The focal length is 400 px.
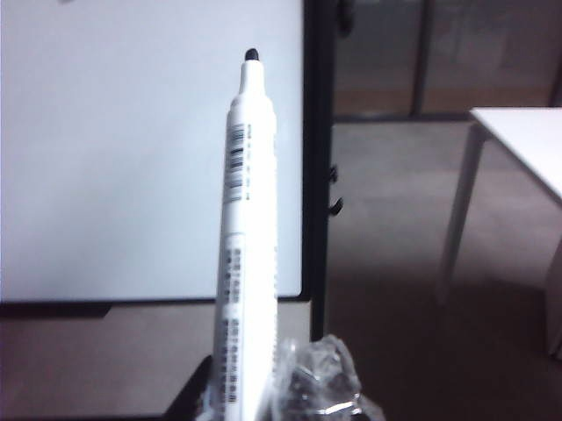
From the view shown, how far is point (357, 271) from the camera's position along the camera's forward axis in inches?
68.41

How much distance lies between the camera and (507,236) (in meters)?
1.92

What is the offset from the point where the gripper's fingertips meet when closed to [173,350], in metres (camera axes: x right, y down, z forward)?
(-0.388, 0.462, 1.319)

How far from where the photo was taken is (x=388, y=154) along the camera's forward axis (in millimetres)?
2747

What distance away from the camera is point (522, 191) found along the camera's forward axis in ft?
7.45

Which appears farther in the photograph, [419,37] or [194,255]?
[419,37]

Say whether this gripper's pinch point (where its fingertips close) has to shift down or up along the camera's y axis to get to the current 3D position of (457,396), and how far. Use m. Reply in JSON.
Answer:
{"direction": "down", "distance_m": 0.541}

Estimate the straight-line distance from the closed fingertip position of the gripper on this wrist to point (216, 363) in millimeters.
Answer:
10

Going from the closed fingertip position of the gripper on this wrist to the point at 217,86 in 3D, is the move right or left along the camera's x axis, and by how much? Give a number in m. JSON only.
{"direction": "left", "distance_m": 0.072}

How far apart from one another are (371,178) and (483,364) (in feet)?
4.37

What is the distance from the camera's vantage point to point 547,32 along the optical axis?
285.1cm

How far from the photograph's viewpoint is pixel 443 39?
2.92 metres

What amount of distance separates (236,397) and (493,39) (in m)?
3.44

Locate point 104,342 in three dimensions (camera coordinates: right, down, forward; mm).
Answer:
(-658, 482, 1451)

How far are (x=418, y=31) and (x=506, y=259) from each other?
1.88m

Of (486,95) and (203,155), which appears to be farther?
(486,95)

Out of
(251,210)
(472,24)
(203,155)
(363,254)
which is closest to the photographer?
(251,210)

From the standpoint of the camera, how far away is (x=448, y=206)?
2152mm

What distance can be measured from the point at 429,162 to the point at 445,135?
0.57 metres

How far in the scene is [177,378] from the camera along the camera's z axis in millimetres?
1318

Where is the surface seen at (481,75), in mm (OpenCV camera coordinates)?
(1481, -1011, 3040)

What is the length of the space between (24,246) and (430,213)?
1.89 meters

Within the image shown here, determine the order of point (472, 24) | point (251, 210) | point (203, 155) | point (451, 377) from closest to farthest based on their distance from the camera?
point (251, 210)
point (203, 155)
point (451, 377)
point (472, 24)

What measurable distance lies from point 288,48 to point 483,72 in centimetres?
308.6

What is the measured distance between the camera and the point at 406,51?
9.765 ft

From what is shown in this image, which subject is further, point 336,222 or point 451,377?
point 336,222

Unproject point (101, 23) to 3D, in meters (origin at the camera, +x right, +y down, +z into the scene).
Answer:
(-0.200, -0.202, 0.435)
